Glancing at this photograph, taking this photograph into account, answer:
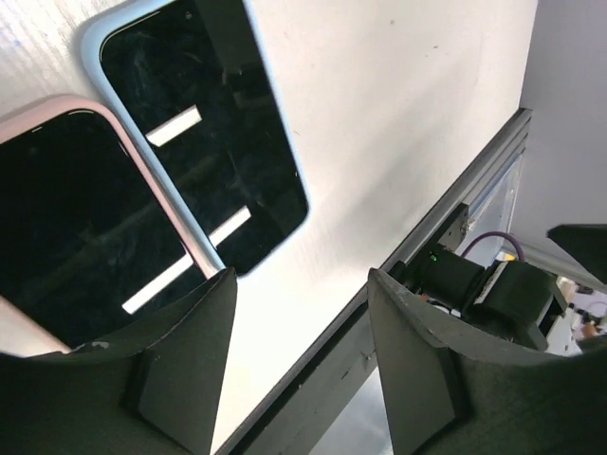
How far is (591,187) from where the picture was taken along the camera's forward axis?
580mm

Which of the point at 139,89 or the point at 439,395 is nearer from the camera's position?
the point at 439,395

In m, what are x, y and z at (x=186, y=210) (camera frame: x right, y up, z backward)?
(-0.059, 0.011, -0.185)

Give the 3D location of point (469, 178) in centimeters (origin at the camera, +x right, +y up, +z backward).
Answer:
(21.5, 7.2, -48.9)

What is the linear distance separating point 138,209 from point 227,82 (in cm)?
7.1

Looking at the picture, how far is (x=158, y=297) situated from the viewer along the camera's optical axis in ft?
0.63

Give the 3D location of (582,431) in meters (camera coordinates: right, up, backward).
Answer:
(0.030, -0.022, -0.040)

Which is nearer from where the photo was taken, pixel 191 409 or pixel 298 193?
pixel 191 409

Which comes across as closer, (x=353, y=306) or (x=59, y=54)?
(x=59, y=54)

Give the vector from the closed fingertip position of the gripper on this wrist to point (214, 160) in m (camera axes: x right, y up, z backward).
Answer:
(-0.044, 0.053, -0.036)

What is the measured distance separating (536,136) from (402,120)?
1.295ft

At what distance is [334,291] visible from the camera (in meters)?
0.34

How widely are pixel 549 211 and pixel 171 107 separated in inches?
27.78

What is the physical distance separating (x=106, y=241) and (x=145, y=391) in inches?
4.40

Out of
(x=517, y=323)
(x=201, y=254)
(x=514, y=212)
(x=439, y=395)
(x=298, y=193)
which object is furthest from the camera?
(x=514, y=212)

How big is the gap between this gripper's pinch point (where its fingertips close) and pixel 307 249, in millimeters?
137

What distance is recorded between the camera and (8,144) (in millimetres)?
123

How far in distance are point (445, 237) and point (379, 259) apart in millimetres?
134

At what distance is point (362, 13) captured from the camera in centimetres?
23.1

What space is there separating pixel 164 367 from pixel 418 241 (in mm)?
395

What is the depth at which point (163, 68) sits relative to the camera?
0.494 ft

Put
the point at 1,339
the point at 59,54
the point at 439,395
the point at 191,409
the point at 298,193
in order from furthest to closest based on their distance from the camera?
1. the point at 298,193
2. the point at 1,339
3. the point at 59,54
4. the point at 191,409
5. the point at 439,395

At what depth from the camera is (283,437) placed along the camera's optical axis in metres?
0.38

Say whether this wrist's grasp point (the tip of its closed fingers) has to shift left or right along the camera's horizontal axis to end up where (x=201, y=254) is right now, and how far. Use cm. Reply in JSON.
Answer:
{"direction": "left", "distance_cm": 5.5}

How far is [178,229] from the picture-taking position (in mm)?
184

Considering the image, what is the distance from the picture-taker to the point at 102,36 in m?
0.13

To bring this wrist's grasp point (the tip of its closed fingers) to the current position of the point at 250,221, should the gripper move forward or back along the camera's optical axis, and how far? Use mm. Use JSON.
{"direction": "forward", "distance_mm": 70}
